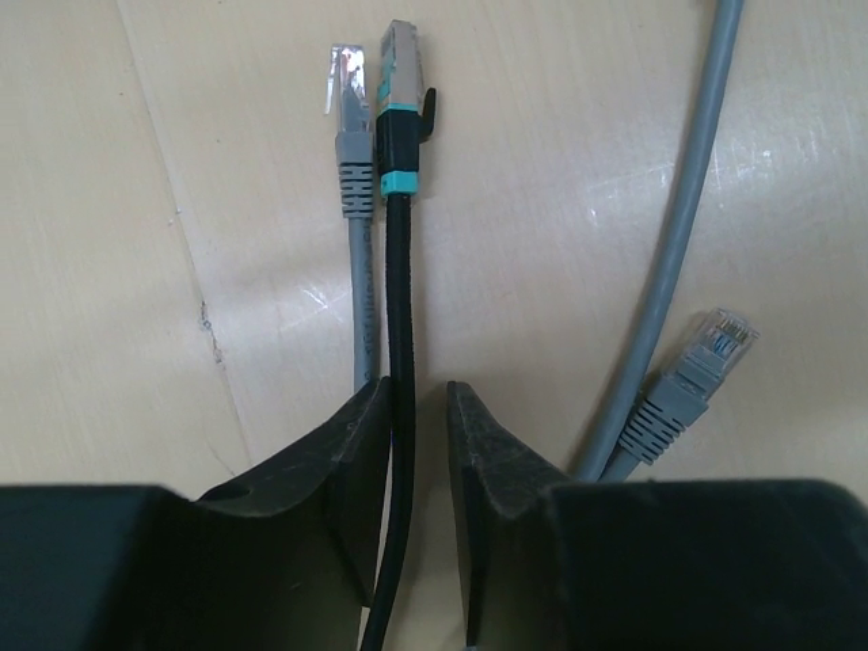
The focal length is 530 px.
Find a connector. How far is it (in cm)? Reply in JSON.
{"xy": [404, 115], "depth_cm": 13.5}
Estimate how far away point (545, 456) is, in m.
0.150
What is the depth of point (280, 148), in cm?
15.3
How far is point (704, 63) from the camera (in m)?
0.133
